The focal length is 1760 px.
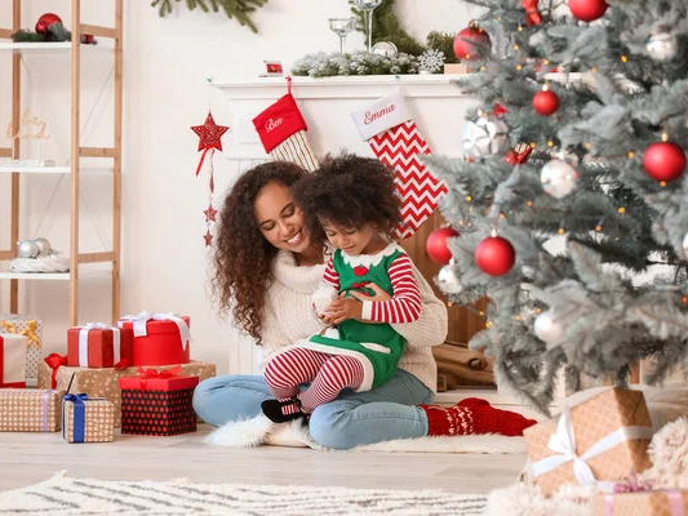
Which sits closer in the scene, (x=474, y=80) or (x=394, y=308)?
(x=474, y=80)

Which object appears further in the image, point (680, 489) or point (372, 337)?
point (372, 337)

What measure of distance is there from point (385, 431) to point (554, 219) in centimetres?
159

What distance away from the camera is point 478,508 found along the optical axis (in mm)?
3088

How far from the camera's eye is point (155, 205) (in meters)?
6.59

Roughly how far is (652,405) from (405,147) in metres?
2.54

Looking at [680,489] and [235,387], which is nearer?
[680,489]

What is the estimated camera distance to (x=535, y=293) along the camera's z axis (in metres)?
2.64

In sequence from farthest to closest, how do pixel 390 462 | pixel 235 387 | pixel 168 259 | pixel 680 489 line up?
pixel 168 259 > pixel 235 387 > pixel 390 462 > pixel 680 489

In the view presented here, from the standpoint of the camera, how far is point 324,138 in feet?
18.4

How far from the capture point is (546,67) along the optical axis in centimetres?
292

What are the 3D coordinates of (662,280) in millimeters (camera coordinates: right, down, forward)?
(552, 39, 3045)

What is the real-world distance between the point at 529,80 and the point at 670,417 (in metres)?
0.63

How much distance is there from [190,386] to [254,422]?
1.43 ft

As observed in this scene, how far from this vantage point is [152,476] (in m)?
3.68

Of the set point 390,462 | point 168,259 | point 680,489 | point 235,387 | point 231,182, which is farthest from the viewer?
point 168,259

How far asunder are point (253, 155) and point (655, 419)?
283 centimetres

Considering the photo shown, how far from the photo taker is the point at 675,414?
3.00 metres

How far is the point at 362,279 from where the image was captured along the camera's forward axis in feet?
14.5

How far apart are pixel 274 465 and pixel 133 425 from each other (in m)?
0.91

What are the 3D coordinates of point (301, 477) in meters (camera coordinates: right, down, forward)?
(-0.09, 0.46, 3.65)

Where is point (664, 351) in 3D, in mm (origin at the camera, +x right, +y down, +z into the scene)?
(512, 150, 2814)

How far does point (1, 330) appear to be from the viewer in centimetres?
607
